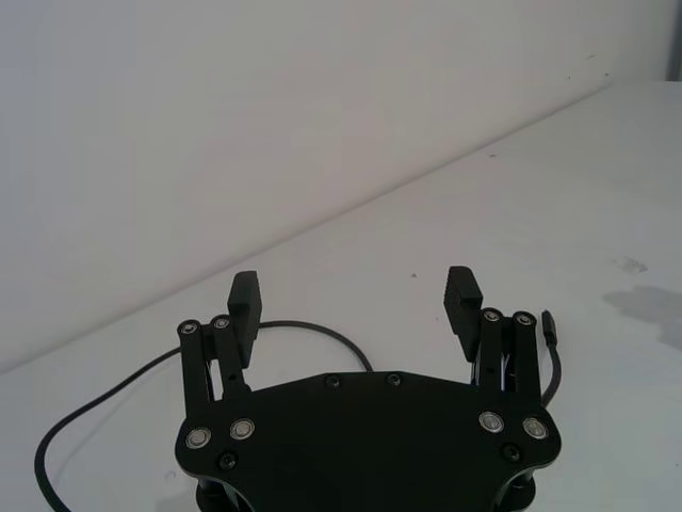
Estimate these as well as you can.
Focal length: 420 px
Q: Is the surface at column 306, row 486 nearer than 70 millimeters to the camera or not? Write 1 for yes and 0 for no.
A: 0
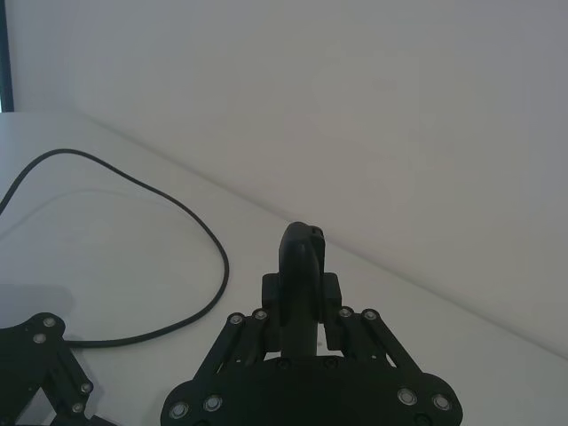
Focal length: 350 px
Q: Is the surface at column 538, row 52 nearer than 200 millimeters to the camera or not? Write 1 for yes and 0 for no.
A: 0
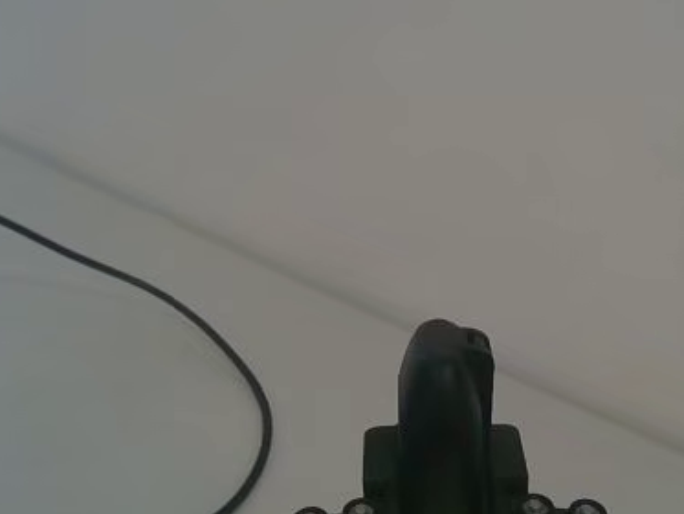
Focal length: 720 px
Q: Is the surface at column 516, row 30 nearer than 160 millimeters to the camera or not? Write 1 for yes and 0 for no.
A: 0
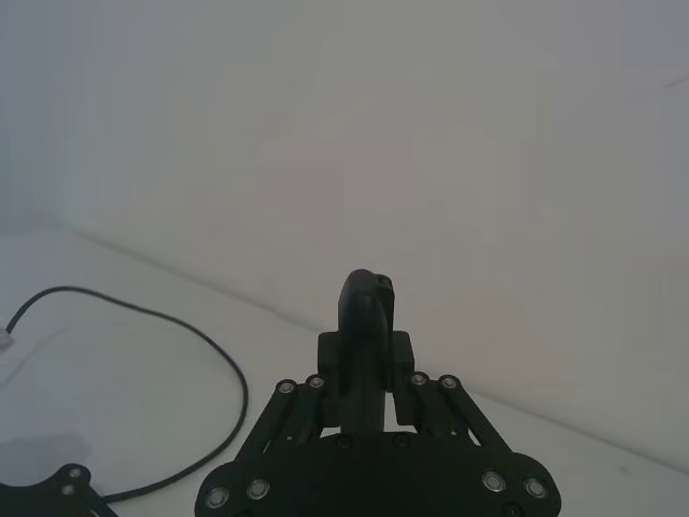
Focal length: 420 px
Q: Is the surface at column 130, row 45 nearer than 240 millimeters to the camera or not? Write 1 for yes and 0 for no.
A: 0
